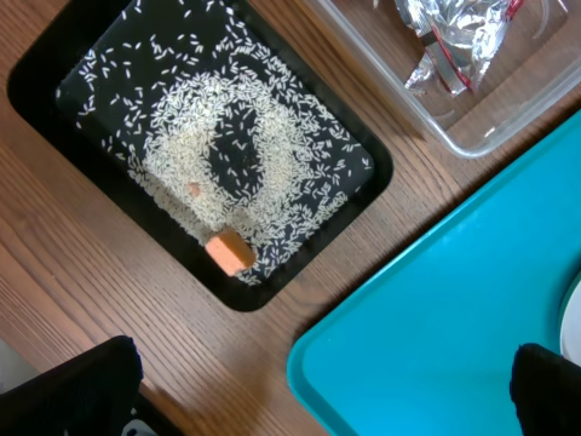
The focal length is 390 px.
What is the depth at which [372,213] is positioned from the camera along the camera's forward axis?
0.354 metres

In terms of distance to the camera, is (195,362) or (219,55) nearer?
(219,55)

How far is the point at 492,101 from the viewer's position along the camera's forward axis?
330mm

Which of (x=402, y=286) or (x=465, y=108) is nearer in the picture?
(x=465, y=108)

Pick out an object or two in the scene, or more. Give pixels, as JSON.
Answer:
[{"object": "clear tub", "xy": [544, 84]}]

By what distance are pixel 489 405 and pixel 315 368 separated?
0.179 metres

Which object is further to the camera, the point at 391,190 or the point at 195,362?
the point at 195,362

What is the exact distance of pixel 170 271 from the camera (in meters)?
0.378

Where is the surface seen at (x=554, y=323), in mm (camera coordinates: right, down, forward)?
(255, 102, 355)

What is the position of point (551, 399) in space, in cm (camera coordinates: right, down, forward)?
(5.3, 3.7, 7.5)

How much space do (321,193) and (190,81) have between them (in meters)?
0.147

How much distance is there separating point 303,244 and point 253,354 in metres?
0.121

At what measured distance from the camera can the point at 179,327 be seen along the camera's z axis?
38.7 centimetres

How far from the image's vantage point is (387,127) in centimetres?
34.1

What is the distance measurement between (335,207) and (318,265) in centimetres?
5.7

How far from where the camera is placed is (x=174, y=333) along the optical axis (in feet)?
1.273

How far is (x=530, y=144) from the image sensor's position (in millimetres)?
331

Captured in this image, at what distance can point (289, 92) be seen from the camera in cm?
34.0
